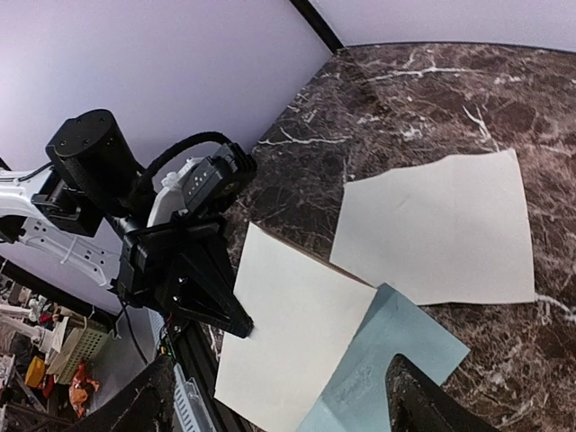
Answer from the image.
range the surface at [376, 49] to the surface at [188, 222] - 62.3 cm
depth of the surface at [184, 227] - 23.7 cm
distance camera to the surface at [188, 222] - 24.4 cm
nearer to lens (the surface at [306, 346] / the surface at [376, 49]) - The surface at [306, 346]
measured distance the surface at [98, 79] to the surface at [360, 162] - 57.5 cm
